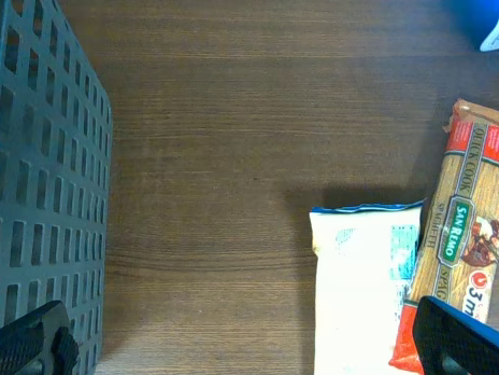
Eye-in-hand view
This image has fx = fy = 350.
distance, fingertips to the white packet - 317 mm
lateral correction for the dark grey basket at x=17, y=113 - Left
Image-frame vertical shift to point the fingers at the dark grey basket - Up
forward reach from fingertips to the dark grey basket - 138 mm
